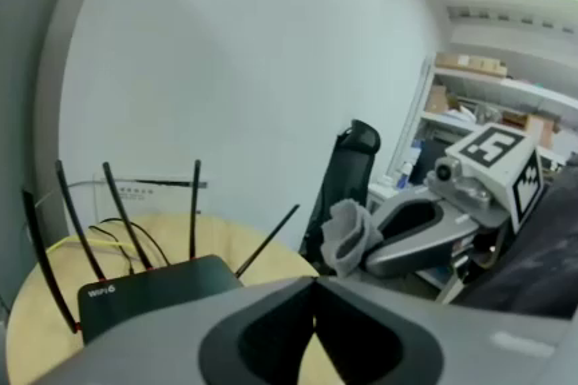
**How wide does the hand have to open to take the cloth (centimeters)? Reply in plain English.**
Close to 5.1 centimetres.

**How far is the router at (154, 293) from the cloth at (348, 234) (centimeters)? Reply in plain English.**
About 29.4 centimetres.

